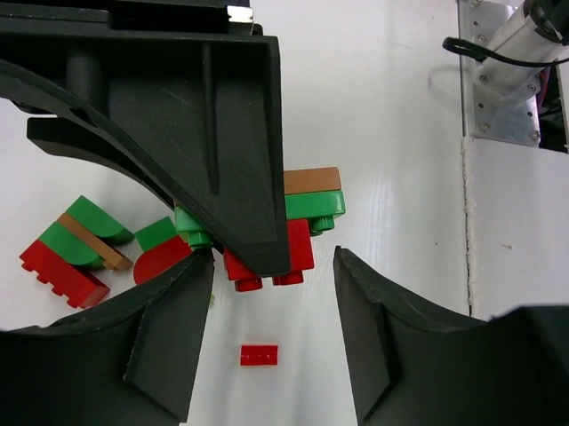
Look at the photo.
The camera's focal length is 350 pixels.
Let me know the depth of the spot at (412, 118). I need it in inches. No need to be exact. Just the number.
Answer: 15
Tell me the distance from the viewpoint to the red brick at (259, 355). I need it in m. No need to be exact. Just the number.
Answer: 0.29
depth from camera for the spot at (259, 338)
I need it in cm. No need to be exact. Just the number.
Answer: 30
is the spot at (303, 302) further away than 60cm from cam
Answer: No
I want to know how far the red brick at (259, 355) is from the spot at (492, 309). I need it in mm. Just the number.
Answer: 226
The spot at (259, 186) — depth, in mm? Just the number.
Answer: 121
